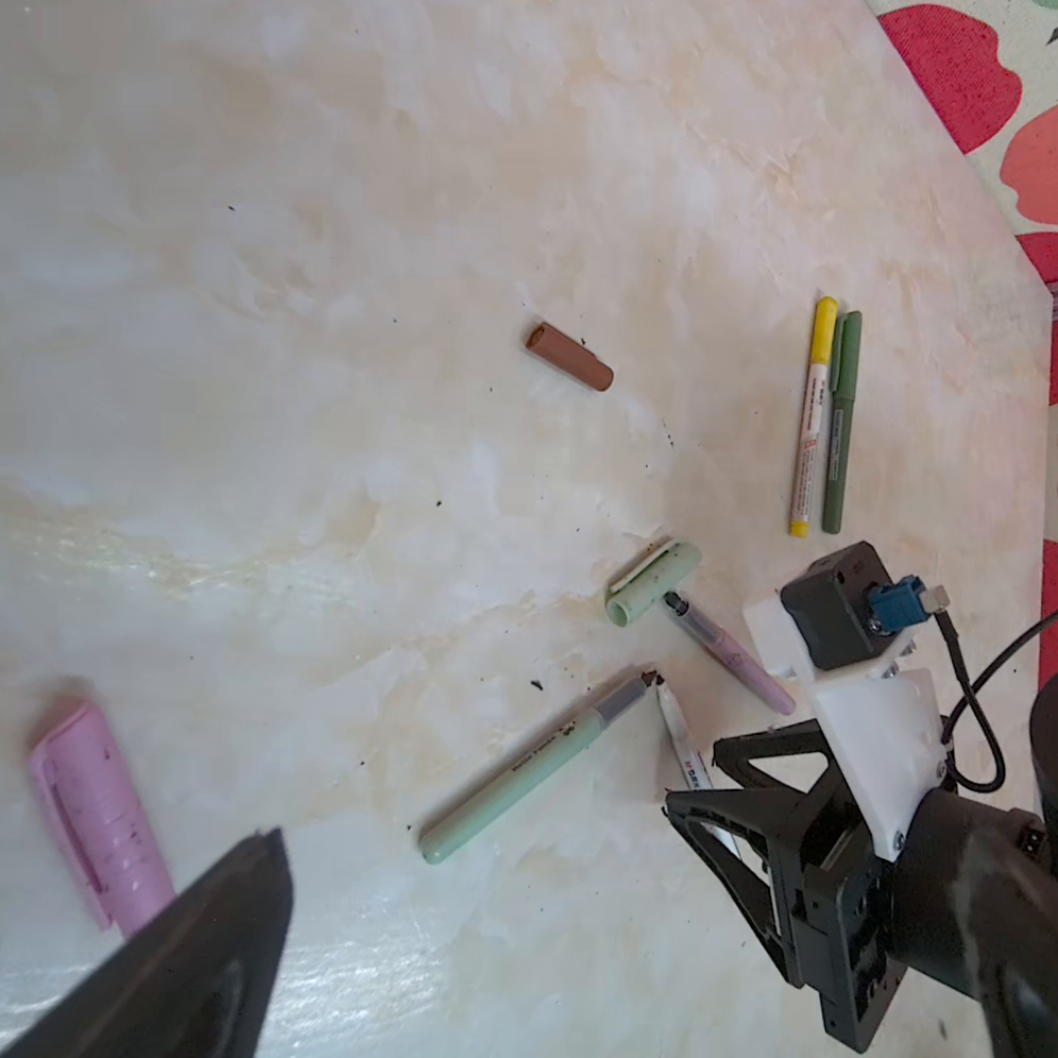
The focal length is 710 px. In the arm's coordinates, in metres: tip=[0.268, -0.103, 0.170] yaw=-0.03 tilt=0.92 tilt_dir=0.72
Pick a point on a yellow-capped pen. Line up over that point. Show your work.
Yellow-capped pen: at (824, 307)
Going straight down, the gripper lands at: (231, 693)
Error right in the image ≈ 0.325 m
Error up in the image ≈ 0.177 m
Image right, in the arm's axes = (cos(yaw), sin(yaw)) = (cos(-0.03), sin(-0.03)) = (1.000, -0.030)
Image up, in the arm's axes = (-sin(yaw), cos(yaw)) = (0.030, 1.000)
Move = error right × image right + error up × image up = 0.325 × (1.000, -0.030) + 0.177 × (0.030, 1.000) = (0.330, 0.167) m
Target = tip + move = (0.268, -0.103) + (0.330, 0.167) = (0.598, 0.064) m
Distance to move = √(0.330² + 0.167²) = 0.370 m
Lined up before moving (within 0.02 m)? 0.370 ≥ 0.02, so no
